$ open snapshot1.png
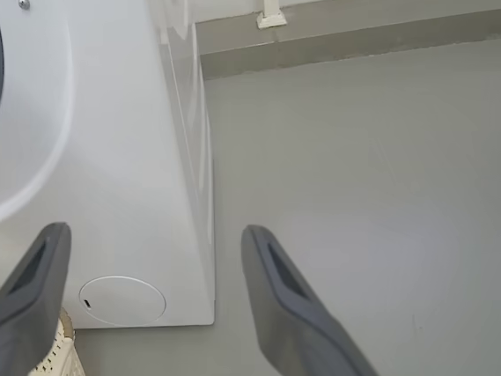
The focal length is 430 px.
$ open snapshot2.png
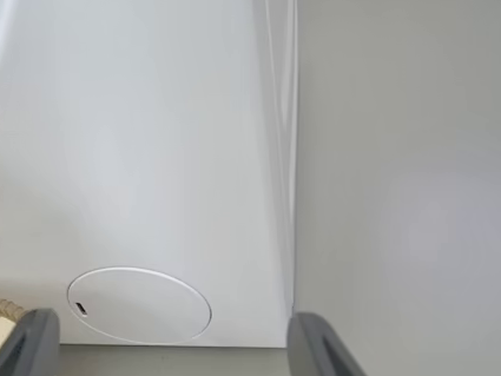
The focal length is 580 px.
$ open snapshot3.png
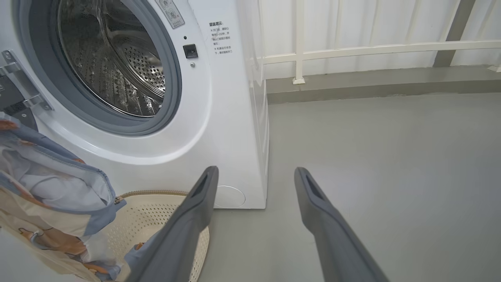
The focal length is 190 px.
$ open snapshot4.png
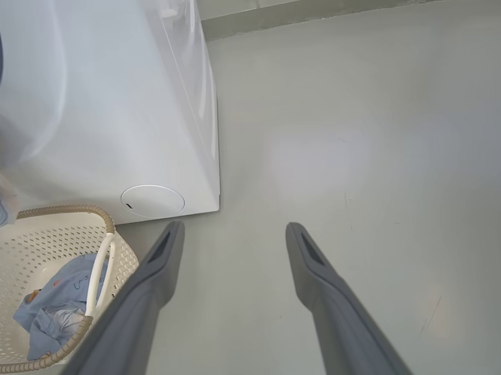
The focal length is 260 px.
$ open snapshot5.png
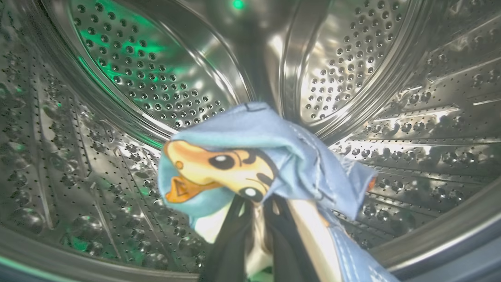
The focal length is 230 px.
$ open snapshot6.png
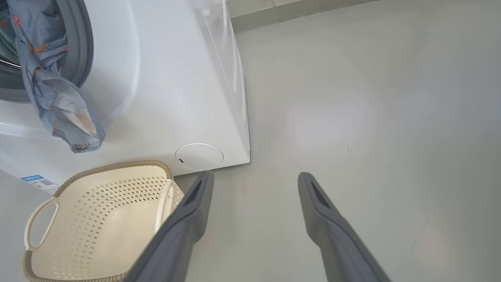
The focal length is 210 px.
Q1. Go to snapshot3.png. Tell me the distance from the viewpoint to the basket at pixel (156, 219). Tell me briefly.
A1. Close to 21.8 inches.

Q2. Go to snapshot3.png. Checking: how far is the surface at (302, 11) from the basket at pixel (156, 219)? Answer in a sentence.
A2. It's about 40.2 inches.

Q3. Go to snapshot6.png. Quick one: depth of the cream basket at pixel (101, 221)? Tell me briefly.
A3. 19.7 inches, roughly.

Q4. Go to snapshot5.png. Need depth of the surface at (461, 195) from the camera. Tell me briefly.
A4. 7.7 inches from the camera.

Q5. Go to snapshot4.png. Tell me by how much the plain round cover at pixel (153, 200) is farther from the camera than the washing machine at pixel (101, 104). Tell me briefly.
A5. Roughly 6.3 inches farther from the camera.

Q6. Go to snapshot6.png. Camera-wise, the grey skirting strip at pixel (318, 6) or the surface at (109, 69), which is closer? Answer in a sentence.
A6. I'd say the surface at (109, 69).

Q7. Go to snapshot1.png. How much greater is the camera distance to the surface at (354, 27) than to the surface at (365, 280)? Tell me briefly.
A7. By about 16.5 inches.

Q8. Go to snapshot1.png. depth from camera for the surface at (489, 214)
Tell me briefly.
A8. 26.6 inches or so.

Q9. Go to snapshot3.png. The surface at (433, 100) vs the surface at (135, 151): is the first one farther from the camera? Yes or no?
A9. yes

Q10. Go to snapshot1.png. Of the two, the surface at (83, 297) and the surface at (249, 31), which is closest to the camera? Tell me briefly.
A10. Closer: the surface at (83, 297)

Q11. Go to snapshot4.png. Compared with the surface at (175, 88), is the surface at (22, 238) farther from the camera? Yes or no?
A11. yes

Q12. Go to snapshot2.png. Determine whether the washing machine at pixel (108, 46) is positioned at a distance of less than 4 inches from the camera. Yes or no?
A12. no

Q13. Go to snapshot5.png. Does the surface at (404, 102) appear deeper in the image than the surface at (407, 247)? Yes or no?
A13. yes

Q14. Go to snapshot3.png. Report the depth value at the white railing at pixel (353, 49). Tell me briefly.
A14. 38.6 inches or so.

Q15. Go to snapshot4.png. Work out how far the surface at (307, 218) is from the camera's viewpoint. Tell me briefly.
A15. Around 18.1 inches.

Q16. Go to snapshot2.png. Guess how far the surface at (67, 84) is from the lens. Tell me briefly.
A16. 10.3 inches from the camera.

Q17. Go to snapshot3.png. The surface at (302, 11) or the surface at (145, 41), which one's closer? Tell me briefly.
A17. The surface at (145, 41).

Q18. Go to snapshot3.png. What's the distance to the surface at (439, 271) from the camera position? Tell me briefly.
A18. 15.1 inches, roughly.

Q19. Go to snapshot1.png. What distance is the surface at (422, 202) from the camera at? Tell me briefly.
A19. Estimated at 27.6 inches.

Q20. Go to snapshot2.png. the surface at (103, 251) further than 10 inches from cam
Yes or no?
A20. yes

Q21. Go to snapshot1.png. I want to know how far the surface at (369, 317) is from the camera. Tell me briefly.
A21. Roughly 22.3 inches from the viewpoint.

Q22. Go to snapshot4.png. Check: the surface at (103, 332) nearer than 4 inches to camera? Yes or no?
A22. yes

